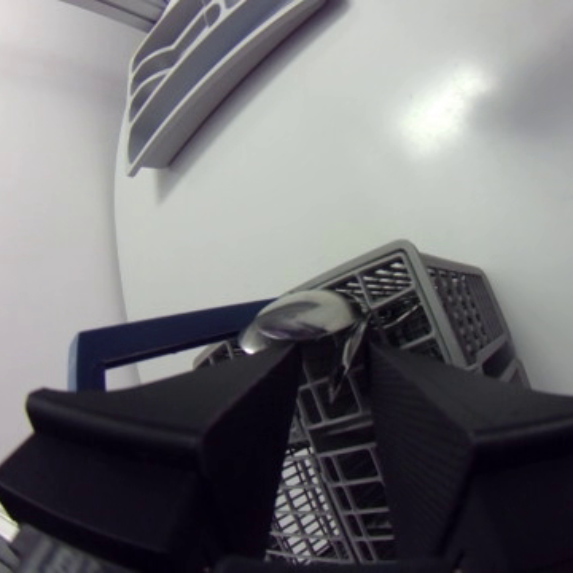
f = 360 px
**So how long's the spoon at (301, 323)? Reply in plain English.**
Physically, the spoon at (301, 323) is about 3.6 centimetres in length.

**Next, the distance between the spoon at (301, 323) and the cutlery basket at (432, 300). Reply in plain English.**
Going straight from the spoon at (301, 323) to the cutlery basket at (432, 300) covers 4.3 centimetres.

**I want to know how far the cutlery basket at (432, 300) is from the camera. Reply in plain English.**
The camera's distance to the cutlery basket at (432, 300) comes out to 11.4 centimetres.

